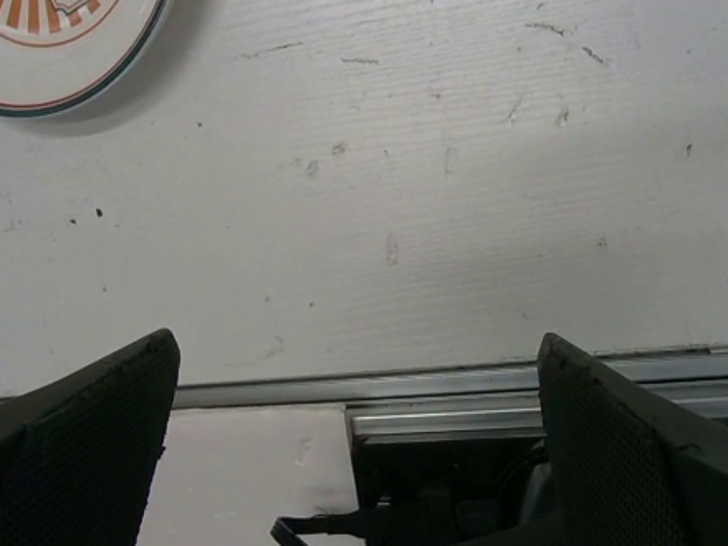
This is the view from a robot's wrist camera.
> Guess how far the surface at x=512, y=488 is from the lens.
About 277mm.
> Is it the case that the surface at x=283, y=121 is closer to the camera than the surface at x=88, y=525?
No.
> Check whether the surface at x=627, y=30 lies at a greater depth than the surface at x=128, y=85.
No.
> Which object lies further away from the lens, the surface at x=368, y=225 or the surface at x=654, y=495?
The surface at x=368, y=225.
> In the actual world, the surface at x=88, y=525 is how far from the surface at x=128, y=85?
About 254mm.
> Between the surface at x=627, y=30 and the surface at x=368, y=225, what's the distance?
About 134mm.
